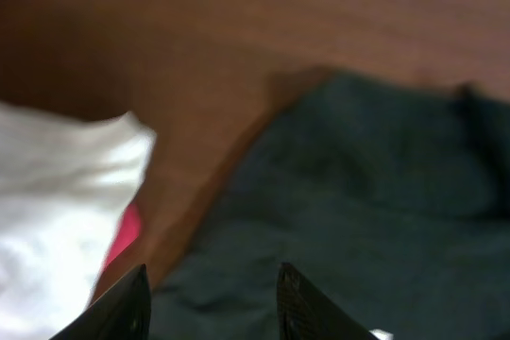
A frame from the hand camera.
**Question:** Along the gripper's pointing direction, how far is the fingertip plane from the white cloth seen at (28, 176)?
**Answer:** approximately 8.1 centimetres

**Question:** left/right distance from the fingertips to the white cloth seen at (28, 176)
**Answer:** left 10.4 centimetres

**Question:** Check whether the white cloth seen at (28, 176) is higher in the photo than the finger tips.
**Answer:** yes

